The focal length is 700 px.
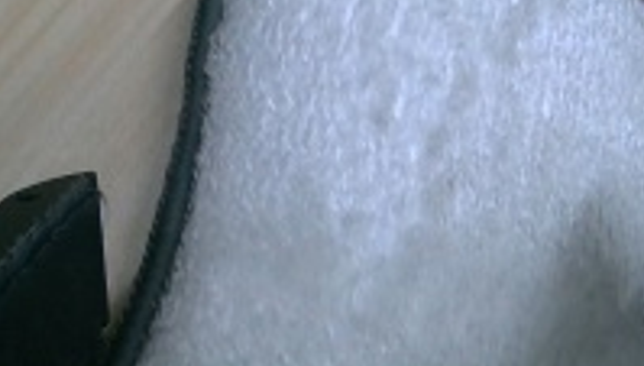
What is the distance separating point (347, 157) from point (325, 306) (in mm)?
23

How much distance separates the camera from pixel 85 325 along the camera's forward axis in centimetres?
8.5

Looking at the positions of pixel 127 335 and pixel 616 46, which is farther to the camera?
pixel 616 46

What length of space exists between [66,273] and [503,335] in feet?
0.19

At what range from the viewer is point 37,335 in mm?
73

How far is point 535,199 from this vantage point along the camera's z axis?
10.8 cm

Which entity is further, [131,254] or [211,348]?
[131,254]

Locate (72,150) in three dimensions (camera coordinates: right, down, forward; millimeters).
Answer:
(-43, -6, 122)

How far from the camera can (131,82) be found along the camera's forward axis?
129mm

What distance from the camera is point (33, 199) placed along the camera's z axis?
0.08m

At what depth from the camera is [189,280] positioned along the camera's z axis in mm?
95

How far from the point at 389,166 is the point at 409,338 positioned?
0.084 feet

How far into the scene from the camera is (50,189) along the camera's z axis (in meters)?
0.08

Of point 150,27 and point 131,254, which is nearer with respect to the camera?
point 131,254

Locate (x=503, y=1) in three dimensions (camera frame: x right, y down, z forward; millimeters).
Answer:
(33, -33, 128)

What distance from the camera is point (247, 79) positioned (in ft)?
0.41

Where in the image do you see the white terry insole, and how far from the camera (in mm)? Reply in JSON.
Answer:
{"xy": [441, 251], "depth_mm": 102}
